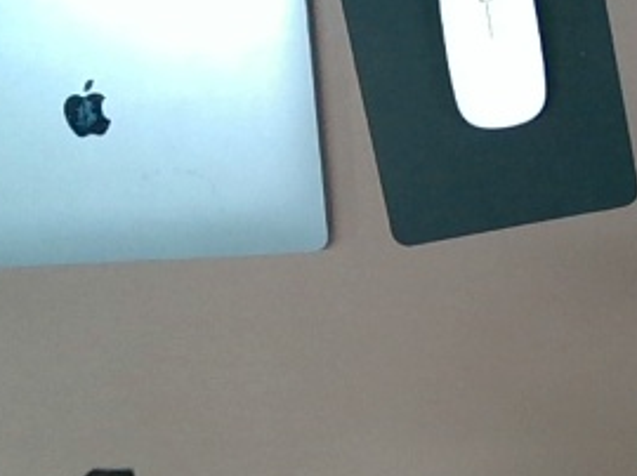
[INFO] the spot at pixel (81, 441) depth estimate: 684mm
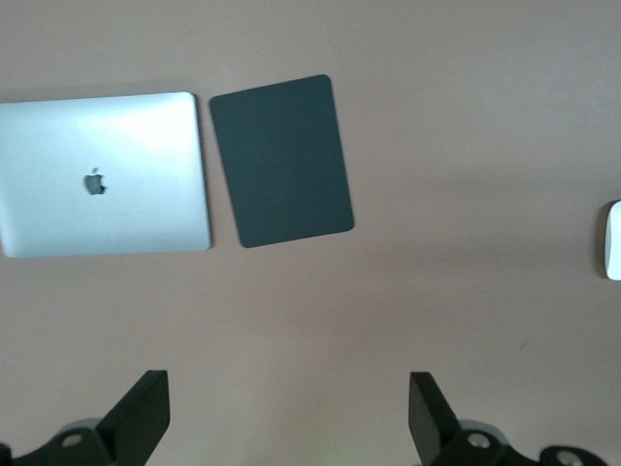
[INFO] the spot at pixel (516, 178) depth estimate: 543mm
